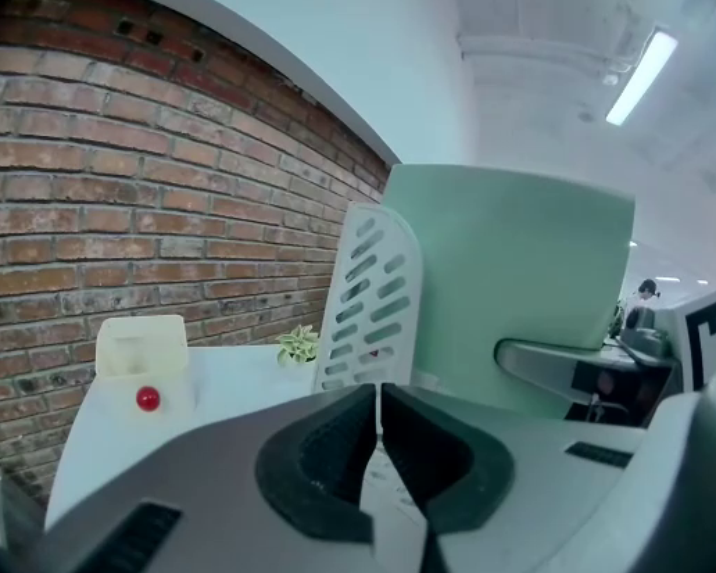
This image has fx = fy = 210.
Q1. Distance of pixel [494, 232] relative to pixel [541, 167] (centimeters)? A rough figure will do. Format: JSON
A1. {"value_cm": 335}

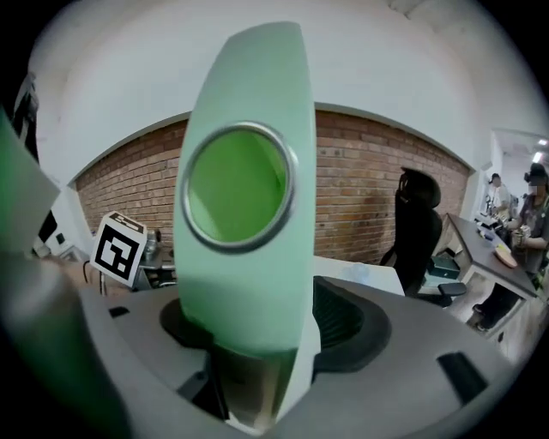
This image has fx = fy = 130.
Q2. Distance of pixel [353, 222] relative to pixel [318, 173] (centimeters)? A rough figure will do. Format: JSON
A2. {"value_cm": 44}

